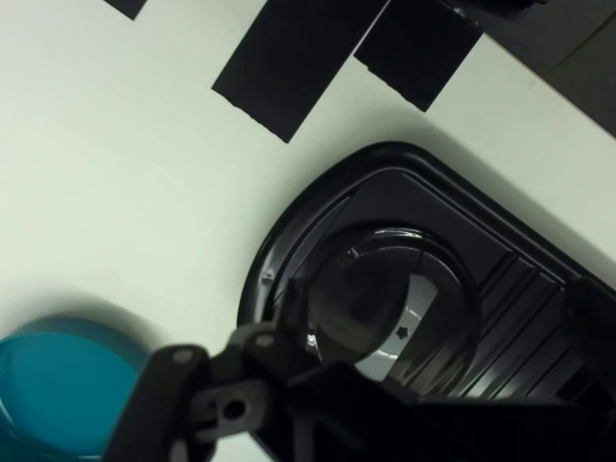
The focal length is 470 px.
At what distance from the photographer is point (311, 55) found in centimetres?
25.4

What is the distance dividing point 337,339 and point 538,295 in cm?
12.1

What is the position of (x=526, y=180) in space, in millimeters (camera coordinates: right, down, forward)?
(125, -29, 262)

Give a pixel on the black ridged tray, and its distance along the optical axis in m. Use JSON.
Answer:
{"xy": [394, 156], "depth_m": 0.242}

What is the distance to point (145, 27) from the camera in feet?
0.835

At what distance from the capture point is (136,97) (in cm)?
26.4

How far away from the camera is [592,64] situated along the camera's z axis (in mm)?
933

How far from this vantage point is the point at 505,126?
255mm

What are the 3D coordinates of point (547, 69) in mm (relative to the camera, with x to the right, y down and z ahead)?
(496, -335, 945)

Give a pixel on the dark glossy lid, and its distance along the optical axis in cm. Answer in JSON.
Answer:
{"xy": [393, 308], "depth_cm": 27.0}

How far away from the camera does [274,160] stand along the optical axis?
270mm

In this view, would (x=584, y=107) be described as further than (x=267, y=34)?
Yes

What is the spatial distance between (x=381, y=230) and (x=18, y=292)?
0.728 feet

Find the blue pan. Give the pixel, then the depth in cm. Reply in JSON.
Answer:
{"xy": [58, 392], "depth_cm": 31.6}

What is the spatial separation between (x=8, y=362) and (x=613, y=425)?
34.0 centimetres

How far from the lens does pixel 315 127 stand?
26.4 centimetres

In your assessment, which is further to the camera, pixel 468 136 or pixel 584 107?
pixel 584 107

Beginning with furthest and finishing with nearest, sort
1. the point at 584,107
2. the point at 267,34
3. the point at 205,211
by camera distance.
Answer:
the point at 584,107 > the point at 205,211 > the point at 267,34

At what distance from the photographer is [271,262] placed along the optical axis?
25.5cm

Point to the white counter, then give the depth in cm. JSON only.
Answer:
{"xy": [90, 179], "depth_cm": 27.7}

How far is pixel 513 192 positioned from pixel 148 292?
22.6 centimetres
